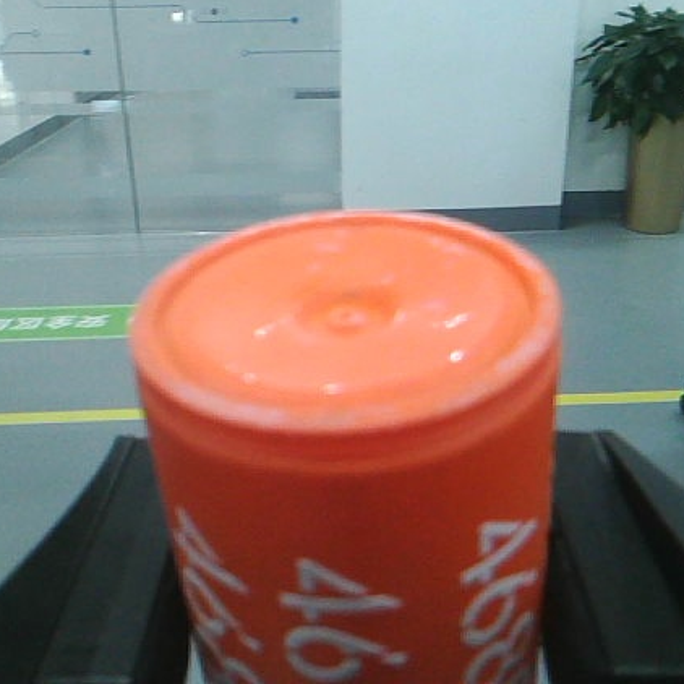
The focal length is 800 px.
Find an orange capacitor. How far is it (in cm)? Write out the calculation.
Location: (349, 368)
Opposite edges: (151, 447), (551, 447)
Size in the image = 551 - 151 = 400 px
Real size ≈ 4.0 cm
Depth = focal length × real size / size in the image = 800 × 4.0 / 400 = 8.0 cm
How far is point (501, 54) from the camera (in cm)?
330.3
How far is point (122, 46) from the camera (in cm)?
325.5
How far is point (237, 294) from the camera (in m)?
0.088
